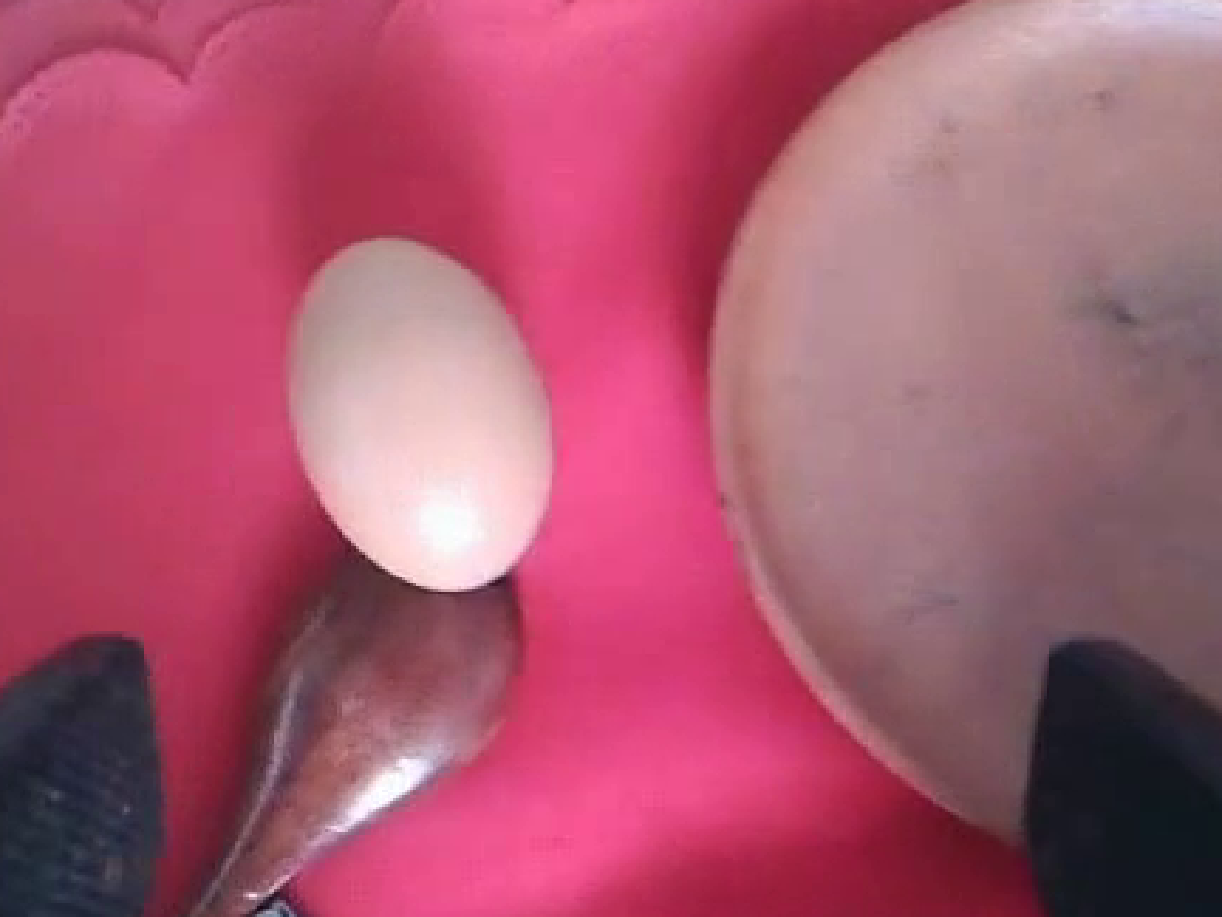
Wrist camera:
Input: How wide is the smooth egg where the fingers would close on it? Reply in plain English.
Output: I'd put it at 4.1 cm.
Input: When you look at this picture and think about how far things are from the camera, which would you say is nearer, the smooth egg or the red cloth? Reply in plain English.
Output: The smooth egg is in front.
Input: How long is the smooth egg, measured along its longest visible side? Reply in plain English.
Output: It measures roughly 5.9 cm.
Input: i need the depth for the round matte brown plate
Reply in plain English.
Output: 24.2 cm, roughly.
